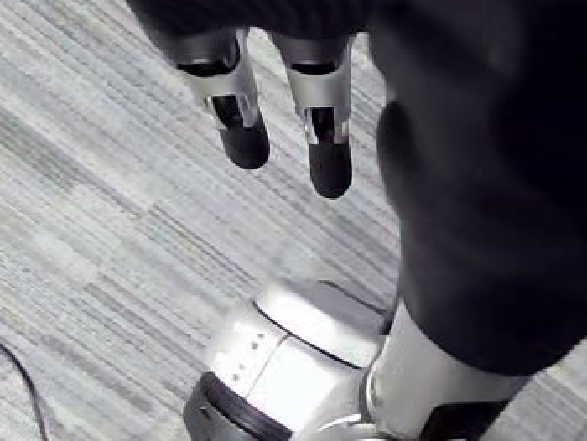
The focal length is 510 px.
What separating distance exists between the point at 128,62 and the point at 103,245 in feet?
0.66

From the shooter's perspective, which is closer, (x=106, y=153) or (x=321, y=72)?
(x=321, y=72)

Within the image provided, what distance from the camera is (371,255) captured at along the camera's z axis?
565mm

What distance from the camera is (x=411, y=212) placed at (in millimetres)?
72

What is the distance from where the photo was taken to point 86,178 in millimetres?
607

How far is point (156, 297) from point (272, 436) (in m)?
0.37

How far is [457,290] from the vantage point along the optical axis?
0.07m

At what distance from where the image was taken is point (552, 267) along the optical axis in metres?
0.06

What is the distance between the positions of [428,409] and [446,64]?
7.0 cm

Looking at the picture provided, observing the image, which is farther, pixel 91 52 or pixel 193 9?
pixel 91 52

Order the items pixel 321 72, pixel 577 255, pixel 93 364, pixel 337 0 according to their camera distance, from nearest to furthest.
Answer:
pixel 577 255 → pixel 337 0 → pixel 321 72 → pixel 93 364

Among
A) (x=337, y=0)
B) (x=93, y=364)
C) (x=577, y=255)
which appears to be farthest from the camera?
(x=93, y=364)

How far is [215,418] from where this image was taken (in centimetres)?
24.8

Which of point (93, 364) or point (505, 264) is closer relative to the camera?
point (505, 264)

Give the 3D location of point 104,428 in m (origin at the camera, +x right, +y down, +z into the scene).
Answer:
(-0.200, 0.227, 0.583)

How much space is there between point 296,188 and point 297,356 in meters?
0.35

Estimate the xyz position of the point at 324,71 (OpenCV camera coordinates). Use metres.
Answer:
(0.010, -0.043, 0.153)

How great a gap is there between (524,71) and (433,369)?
5.9cm

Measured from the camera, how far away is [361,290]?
0.56m

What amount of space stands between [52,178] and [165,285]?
16.6cm

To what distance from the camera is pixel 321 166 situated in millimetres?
221

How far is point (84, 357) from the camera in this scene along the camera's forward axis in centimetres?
59.1

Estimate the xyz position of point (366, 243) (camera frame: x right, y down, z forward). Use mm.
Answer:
(82, 27, 567)
